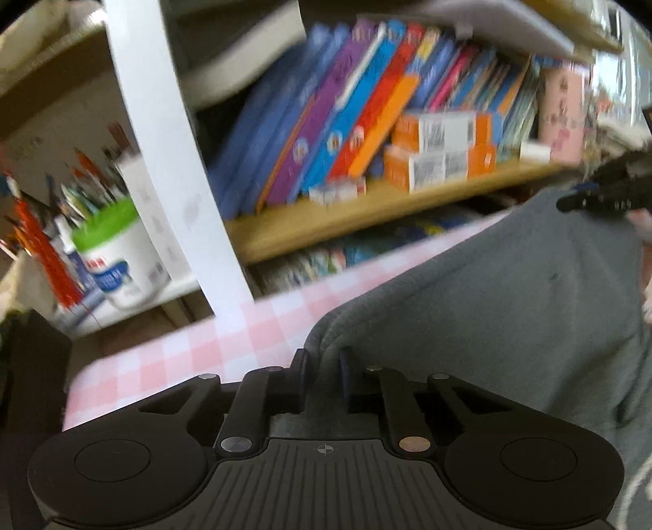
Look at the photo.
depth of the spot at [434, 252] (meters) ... 0.287
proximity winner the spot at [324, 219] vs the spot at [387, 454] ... spot at [387, 454]
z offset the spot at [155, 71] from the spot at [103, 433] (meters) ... 0.090
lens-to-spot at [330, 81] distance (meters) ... 0.270
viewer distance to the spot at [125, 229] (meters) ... 0.253
